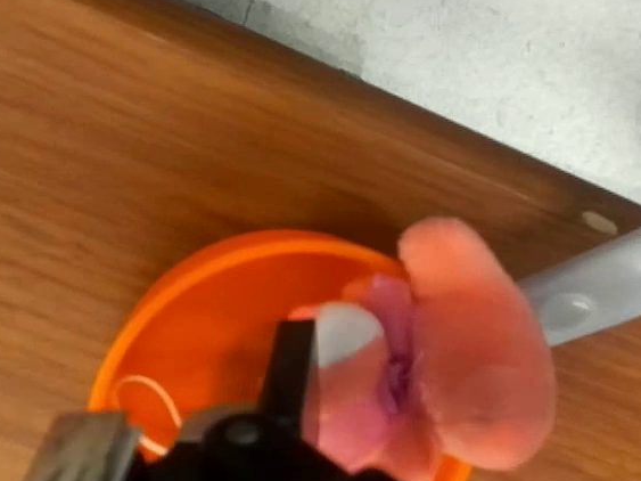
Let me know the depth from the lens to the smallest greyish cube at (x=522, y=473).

The camera can't see the smallest greyish cube from here.

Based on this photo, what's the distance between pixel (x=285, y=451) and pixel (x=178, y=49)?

around 11.3 centimetres

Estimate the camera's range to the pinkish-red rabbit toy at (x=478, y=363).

around 16.3 centimetres

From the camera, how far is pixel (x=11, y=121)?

around 20.0 centimetres

